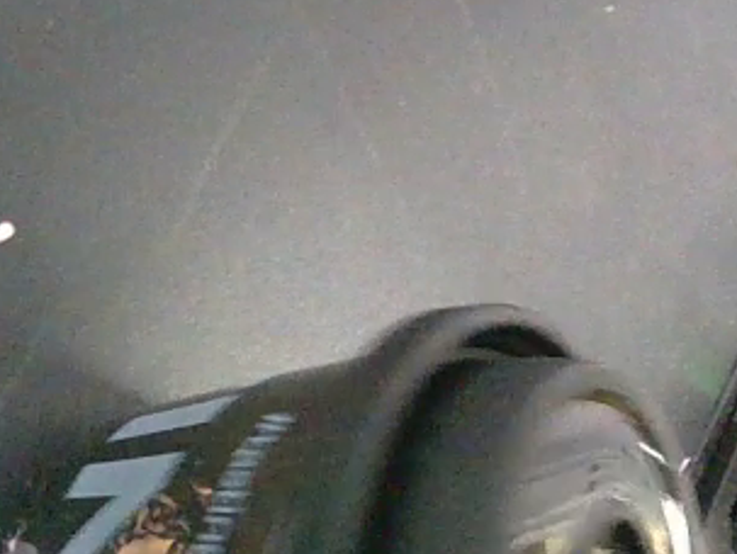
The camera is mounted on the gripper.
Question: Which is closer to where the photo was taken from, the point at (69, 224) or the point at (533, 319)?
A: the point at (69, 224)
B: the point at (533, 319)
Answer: B: the point at (533, 319)

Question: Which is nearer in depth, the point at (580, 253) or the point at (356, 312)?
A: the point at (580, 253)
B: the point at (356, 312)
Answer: B: the point at (356, 312)

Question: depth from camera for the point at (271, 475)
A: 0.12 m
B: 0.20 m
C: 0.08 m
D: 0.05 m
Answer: A: 0.12 m

